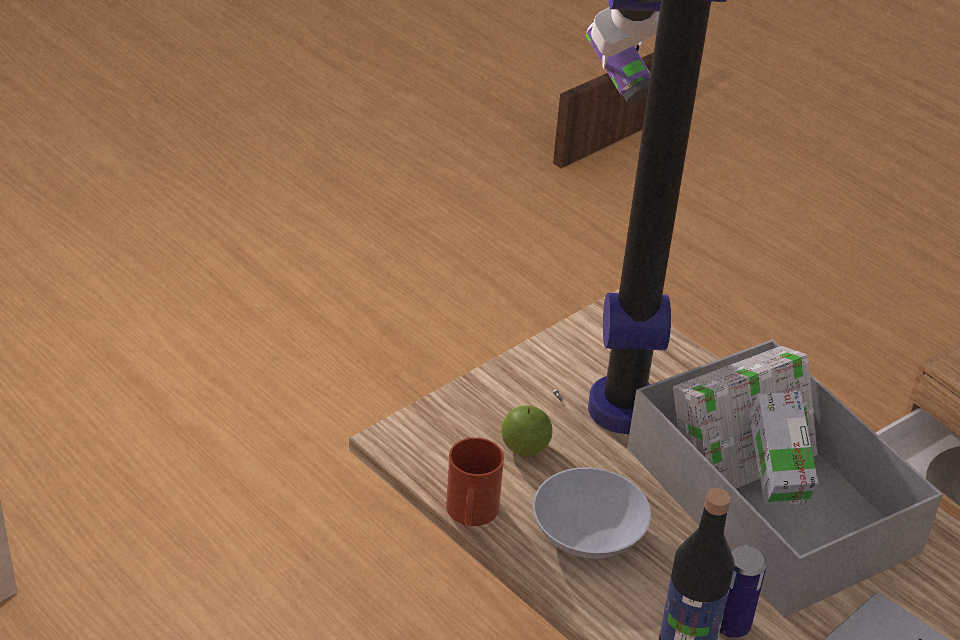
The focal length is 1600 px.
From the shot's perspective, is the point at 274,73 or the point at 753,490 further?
the point at 274,73

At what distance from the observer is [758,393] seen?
7.703 ft

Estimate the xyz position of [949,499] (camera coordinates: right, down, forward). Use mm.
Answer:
(924, 353, 3153)

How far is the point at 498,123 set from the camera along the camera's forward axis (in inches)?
188.28

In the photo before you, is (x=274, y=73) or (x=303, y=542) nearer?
(x=303, y=542)

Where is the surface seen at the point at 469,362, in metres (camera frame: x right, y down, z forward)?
(-0.026, 0.104, 3.928)

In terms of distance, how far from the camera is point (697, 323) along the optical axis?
409.8cm

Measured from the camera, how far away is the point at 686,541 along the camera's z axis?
2.02 metres

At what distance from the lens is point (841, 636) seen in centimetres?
217.7

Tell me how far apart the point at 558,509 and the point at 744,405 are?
0.31m

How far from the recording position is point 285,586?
3339 mm

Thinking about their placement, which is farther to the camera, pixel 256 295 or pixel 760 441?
pixel 256 295

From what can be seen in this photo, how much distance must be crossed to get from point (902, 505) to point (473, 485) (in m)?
0.63

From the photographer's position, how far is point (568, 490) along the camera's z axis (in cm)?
234.7

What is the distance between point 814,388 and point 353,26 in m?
3.09

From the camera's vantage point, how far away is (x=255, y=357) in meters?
3.90

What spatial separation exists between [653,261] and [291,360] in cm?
175.9
